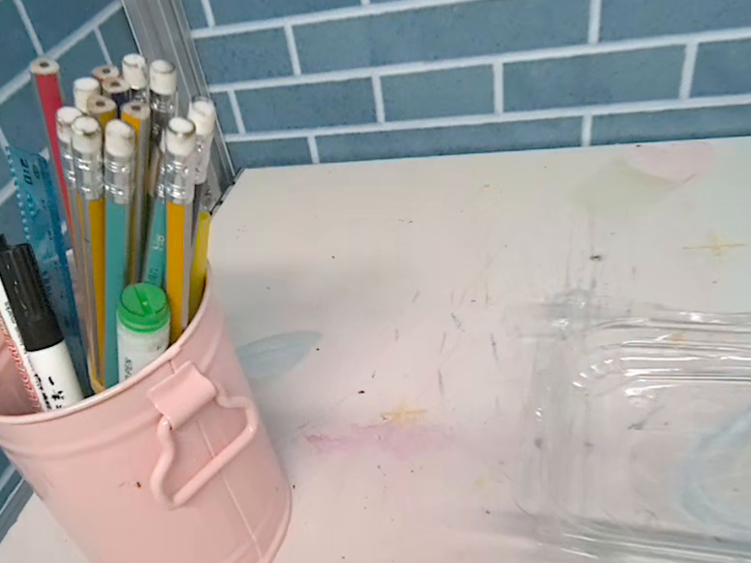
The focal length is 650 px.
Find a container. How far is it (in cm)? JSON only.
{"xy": [151, 468], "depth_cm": 21.8}
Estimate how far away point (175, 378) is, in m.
0.209
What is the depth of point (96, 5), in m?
0.468
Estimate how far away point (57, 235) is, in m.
0.227
